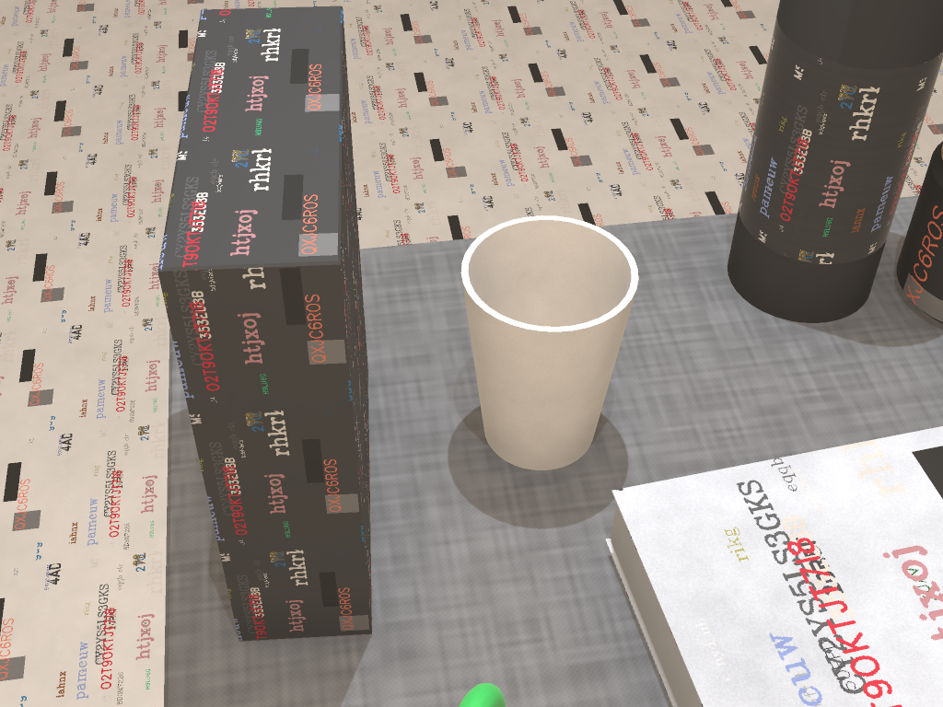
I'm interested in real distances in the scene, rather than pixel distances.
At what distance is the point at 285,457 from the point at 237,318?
0.219ft

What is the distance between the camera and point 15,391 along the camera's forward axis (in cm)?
148.4

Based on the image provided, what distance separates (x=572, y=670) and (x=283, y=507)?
13.9 cm

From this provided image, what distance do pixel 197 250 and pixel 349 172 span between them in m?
0.115

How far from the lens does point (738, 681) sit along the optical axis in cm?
46.0

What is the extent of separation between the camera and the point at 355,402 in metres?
0.445

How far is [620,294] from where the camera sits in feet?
1.775

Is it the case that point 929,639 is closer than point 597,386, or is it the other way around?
point 929,639

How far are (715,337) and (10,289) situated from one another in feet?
3.971

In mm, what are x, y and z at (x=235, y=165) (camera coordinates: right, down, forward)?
(-76, -61, 407)

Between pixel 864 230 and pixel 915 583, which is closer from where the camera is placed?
pixel 915 583

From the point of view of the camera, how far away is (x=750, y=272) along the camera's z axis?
647 millimetres

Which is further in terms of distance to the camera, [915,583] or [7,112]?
[7,112]

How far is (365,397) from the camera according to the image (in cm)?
55.3

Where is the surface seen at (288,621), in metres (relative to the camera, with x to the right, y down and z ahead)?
(-0.073, 0.107, 0.502)

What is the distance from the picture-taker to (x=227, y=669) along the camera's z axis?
50.1cm

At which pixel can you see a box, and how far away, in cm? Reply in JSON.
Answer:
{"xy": [274, 318], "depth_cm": 38.7}

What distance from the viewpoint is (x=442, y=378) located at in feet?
2.023
